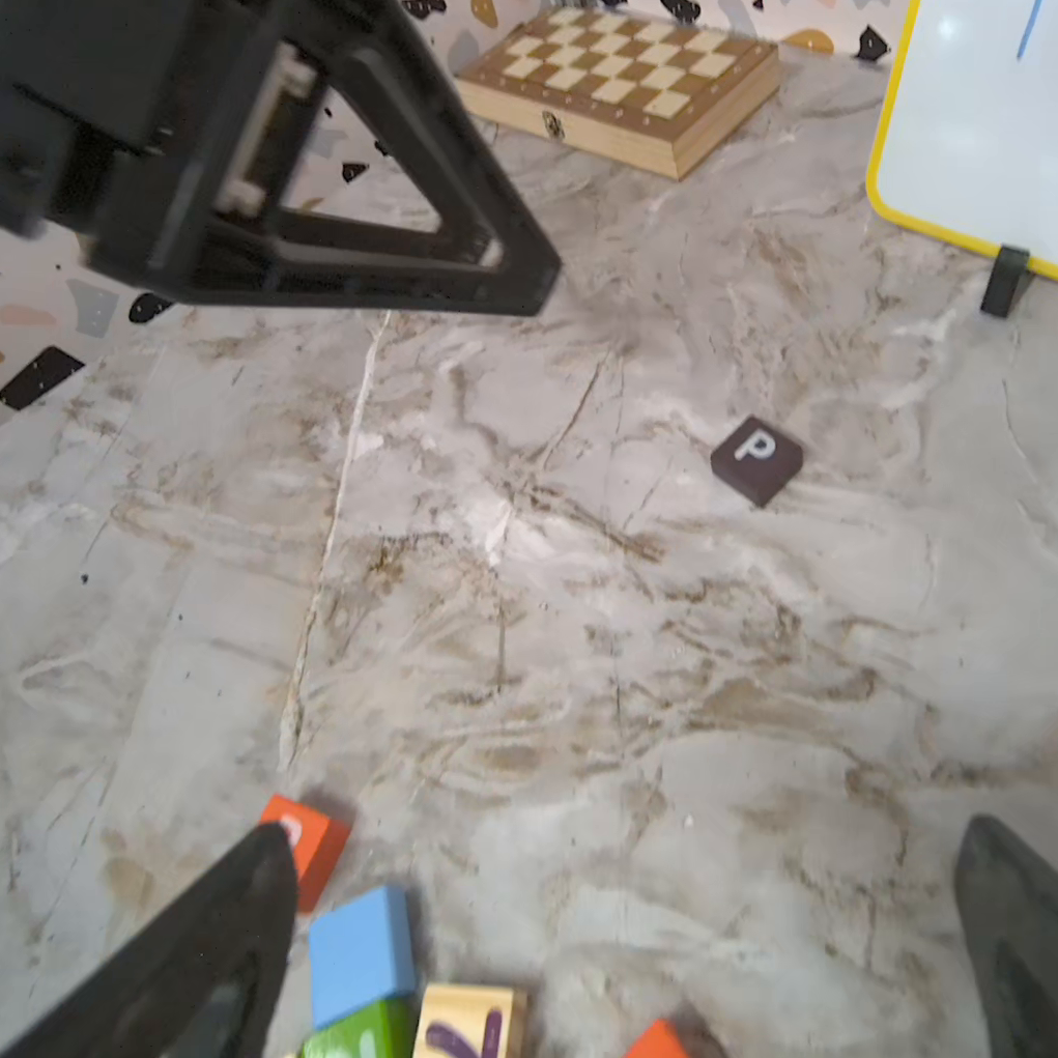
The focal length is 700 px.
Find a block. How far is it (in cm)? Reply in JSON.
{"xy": [363, 948], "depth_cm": 23.1}
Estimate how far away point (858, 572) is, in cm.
28.6
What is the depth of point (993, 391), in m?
0.323
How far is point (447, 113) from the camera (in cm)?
14.1
